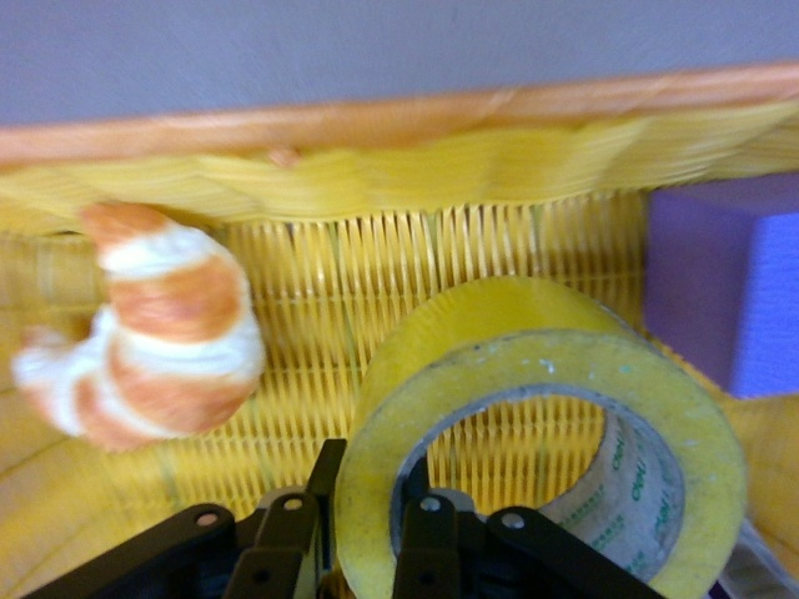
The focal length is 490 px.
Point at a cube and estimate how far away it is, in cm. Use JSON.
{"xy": [722, 268], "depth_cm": 15.5}
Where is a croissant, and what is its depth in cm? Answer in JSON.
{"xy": [167, 362], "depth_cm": 16.3}
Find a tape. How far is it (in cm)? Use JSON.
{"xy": [658, 499], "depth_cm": 14.0}
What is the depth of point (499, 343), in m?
0.115
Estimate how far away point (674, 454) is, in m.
0.124
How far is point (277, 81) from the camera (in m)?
0.186
